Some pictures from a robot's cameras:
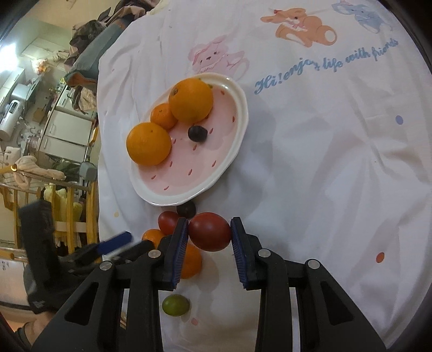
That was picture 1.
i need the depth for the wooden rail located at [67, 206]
113.8 centimeters
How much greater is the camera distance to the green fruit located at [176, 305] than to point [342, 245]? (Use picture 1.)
5.8 centimeters
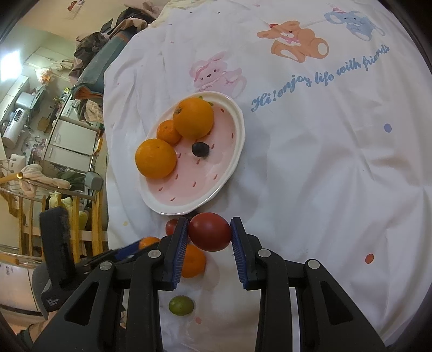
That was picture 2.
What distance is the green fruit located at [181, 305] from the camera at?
16.7 centimeters
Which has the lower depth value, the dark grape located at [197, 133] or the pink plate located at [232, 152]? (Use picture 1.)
the pink plate
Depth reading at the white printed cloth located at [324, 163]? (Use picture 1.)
11.6 centimeters
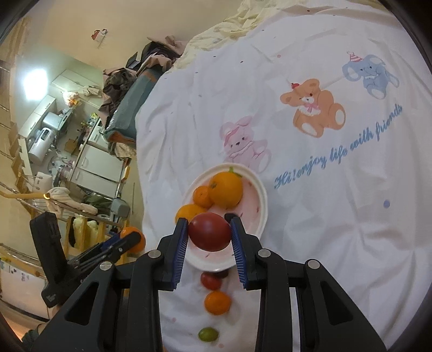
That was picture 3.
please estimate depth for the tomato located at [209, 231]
11.1 centimeters
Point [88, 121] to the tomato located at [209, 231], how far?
329.9 centimeters
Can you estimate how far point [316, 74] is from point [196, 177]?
34.7 centimeters
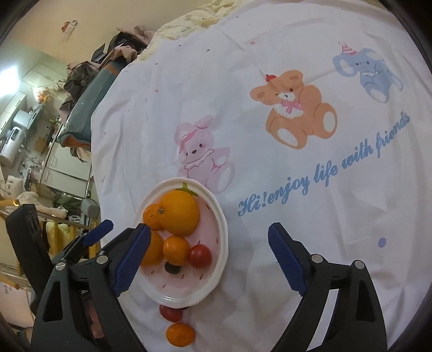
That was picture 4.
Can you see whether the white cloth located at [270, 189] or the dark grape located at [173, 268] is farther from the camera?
the dark grape
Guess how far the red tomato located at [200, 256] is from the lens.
18.5 centimeters
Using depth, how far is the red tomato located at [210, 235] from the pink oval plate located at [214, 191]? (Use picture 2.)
7.5 centimeters
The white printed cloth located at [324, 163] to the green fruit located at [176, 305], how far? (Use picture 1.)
21.5 centimeters
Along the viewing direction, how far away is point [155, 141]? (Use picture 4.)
31.9 centimeters
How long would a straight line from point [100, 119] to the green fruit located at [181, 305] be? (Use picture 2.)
90.1 centimeters
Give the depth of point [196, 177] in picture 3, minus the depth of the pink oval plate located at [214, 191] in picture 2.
19.4 centimeters
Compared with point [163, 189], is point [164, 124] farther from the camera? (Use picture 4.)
yep
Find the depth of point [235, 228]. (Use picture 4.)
19.3 centimeters
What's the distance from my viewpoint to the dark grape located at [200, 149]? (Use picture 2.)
22.2 centimeters
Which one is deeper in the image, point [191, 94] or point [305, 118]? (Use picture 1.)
point [191, 94]
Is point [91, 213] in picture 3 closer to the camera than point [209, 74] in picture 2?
nope
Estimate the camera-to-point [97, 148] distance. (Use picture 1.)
177.6 centimeters
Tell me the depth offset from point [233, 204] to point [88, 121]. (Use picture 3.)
203.5 centimeters
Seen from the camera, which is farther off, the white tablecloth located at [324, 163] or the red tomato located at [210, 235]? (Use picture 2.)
the white tablecloth
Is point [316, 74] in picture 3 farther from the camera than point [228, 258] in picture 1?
yep
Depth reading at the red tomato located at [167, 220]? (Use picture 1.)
19.0 centimeters
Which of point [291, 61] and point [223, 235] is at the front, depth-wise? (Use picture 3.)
point [223, 235]
